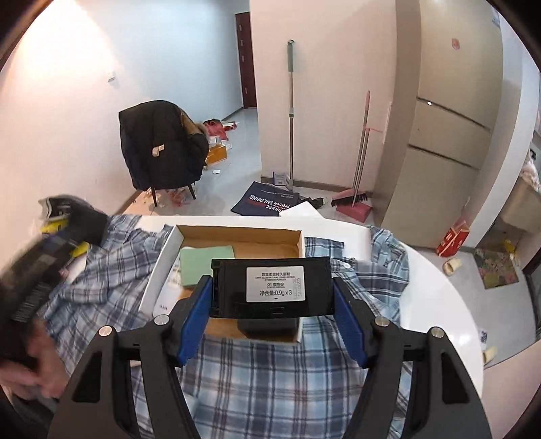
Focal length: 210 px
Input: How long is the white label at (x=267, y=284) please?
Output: Roughly 0.030 meters
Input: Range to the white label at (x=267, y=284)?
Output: Roughly 0.107 meters
